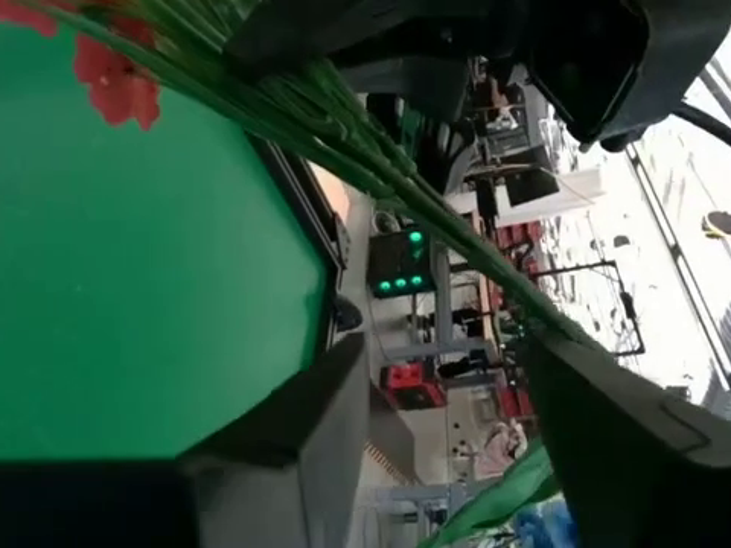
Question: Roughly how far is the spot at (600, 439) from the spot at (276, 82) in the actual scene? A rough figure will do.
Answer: It comes to 119 mm.

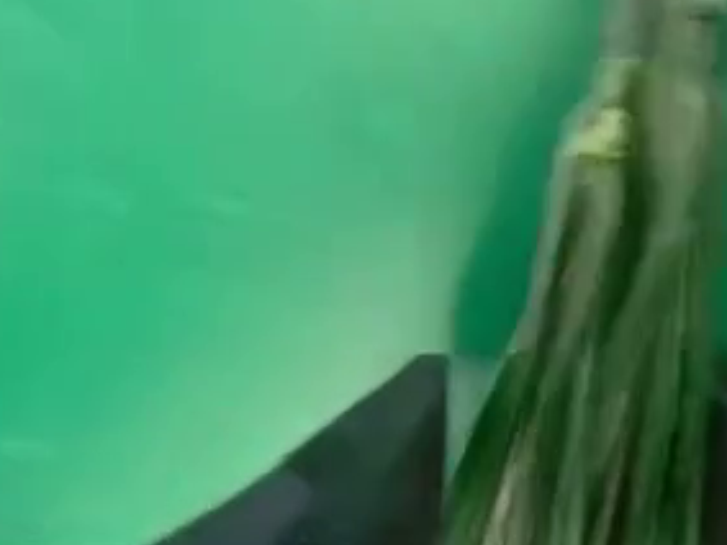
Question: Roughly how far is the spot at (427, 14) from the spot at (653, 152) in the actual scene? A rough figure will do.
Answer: It comes to 31 mm.

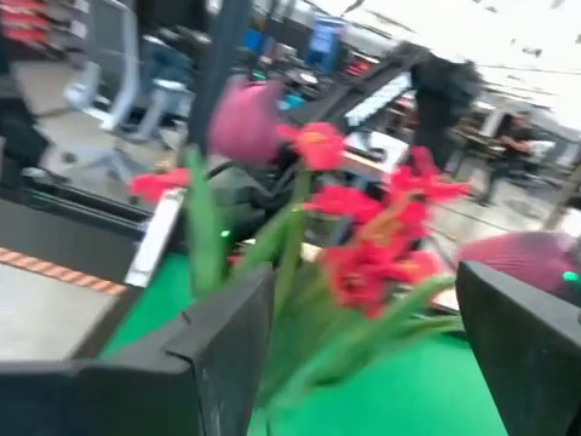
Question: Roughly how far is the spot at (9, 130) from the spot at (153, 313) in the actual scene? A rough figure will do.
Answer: It comes to 340 mm.

